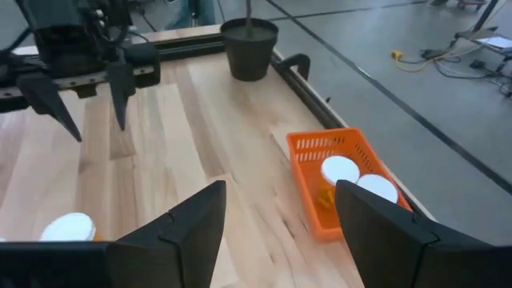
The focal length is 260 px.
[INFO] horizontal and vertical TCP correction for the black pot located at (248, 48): left: 28 mm / up: 55 mm
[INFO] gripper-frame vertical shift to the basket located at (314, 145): down: 79 mm
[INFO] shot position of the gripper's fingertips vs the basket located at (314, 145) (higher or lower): lower
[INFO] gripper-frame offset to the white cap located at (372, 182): right: 122 mm / down: 90 mm / forward: 170 mm
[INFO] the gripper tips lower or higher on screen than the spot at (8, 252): higher
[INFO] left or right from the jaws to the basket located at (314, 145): right
